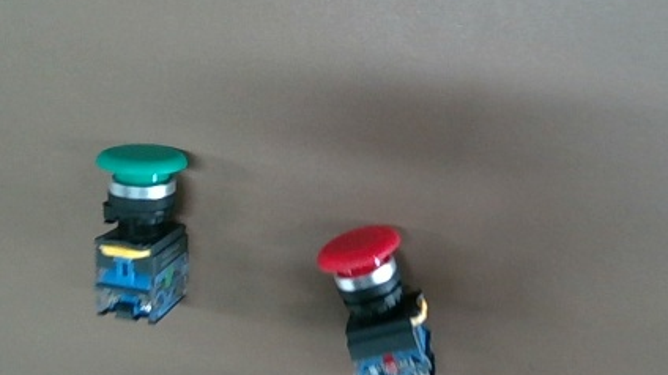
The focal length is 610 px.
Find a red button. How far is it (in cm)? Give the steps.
Pixel: (361, 249)
Opposite edges: (319, 265), (398, 238)
Span in pixels = sqrt((398 - 319)^2 + (265 - 238)^2) = 83 px
Physical span: about 3.7 cm
Depth = focal length * physical span / span in pixels = 610 * 3.7 / 83 = 27.2 cm
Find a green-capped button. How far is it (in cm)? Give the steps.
Pixel: (133, 163)
Opposite edges: (98, 165), (186, 165)
Span in pixels = 186 - 98 = 88 px
Physical span: about 3.6 cm
Depth = focal length * physical span / span in pixels = 610 * 3.6 / 88 = 25.0 cm
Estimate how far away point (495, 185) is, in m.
0.28
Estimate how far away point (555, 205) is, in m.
0.28
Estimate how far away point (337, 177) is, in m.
0.29
